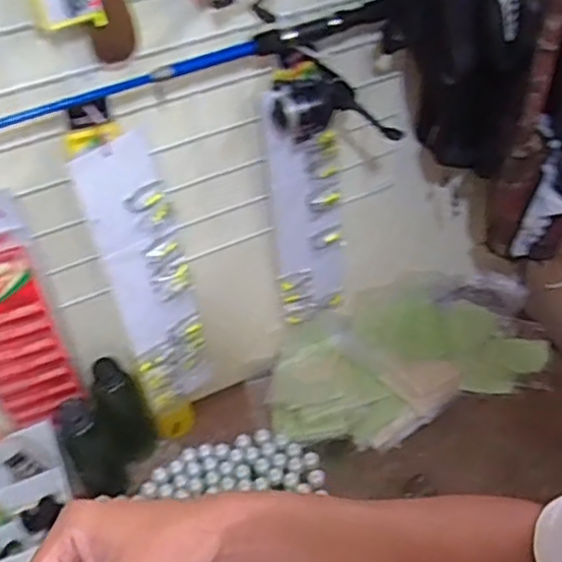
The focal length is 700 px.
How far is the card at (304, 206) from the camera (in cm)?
96.9
